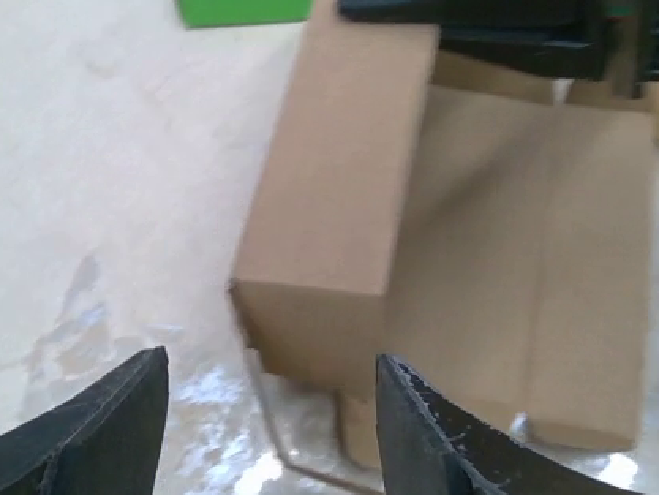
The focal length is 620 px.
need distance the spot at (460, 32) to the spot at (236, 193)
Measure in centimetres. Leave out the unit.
17.3
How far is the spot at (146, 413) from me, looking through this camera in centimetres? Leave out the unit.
12.3
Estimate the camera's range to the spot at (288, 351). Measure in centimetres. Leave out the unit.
20.1
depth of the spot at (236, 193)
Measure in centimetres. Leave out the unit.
33.8
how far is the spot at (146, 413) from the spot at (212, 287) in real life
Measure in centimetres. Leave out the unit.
19.3
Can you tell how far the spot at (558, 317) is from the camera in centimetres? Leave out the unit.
30.6
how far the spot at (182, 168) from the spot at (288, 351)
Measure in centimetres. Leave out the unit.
17.9
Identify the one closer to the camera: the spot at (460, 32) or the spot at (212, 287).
spot at (460, 32)
